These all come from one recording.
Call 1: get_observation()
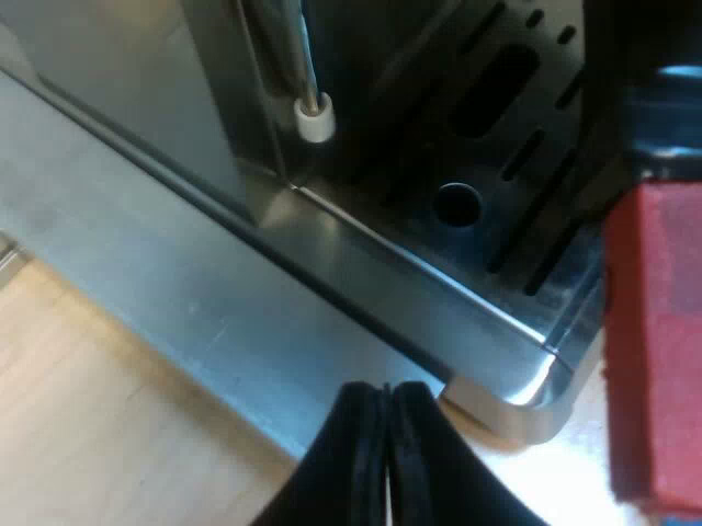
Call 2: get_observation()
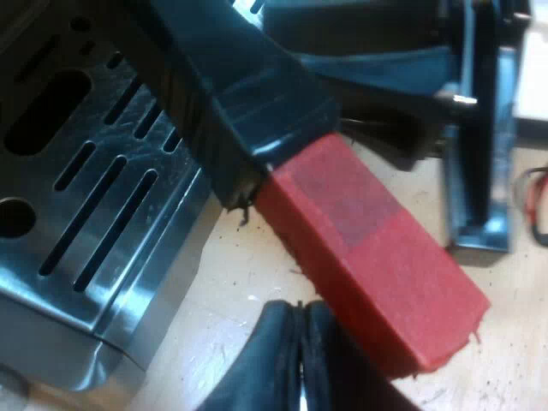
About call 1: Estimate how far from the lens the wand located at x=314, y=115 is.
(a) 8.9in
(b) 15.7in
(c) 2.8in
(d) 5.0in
(a) 8.9in
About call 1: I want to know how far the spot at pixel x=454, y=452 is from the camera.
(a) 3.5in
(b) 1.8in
(a) 3.5in
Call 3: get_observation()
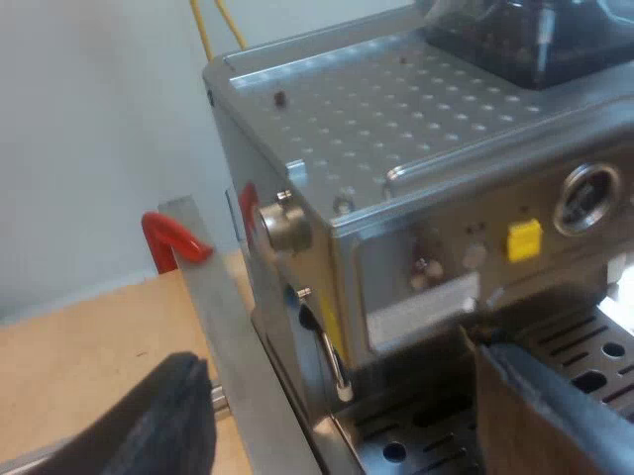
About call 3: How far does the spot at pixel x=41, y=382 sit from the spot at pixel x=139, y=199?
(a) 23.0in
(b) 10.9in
(b) 10.9in
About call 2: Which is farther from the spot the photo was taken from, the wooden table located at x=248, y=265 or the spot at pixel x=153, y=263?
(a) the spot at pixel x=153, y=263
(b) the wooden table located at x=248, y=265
(b) the wooden table located at x=248, y=265
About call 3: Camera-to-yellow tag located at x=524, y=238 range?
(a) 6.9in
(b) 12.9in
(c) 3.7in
(b) 12.9in
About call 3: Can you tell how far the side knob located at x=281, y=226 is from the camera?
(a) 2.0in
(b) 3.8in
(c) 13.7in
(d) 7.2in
(c) 13.7in
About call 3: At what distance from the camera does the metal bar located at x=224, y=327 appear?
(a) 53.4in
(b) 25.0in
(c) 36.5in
(b) 25.0in
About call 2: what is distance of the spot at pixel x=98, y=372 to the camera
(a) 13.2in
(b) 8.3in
(b) 8.3in
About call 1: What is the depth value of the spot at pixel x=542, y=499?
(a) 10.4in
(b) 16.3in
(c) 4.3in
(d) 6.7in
(a) 10.4in
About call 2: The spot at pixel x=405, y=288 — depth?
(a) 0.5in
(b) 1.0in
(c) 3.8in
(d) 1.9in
(c) 3.8in
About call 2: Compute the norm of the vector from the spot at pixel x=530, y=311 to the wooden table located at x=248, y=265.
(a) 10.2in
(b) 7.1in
(b) 7.1in
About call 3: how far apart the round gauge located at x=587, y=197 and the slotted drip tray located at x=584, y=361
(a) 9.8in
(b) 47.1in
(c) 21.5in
(a) 9.8in
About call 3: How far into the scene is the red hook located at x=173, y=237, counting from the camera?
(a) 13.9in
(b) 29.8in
(b) 29.8in
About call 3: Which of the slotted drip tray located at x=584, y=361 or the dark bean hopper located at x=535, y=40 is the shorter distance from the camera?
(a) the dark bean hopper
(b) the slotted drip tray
(a) the dark bean hopper
